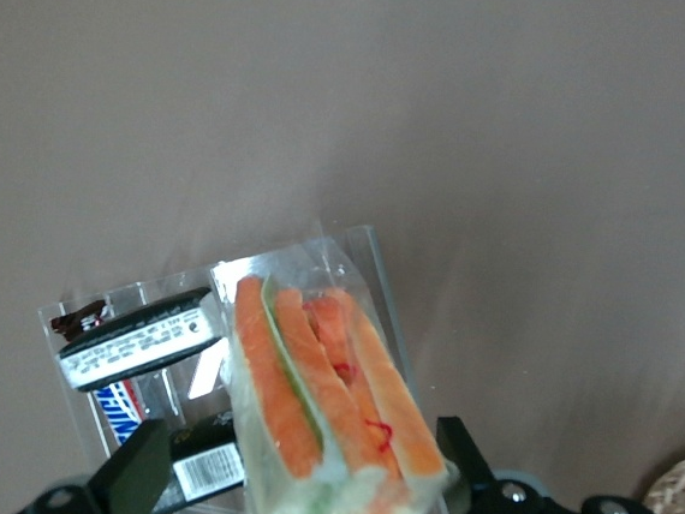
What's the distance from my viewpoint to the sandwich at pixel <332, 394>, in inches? 5.2
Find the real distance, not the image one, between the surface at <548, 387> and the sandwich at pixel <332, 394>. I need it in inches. 11.8
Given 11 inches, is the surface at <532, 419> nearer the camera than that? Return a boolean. False
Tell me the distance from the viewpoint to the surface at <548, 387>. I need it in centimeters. 37.2
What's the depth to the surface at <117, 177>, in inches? 14.0
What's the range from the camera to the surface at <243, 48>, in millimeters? 351
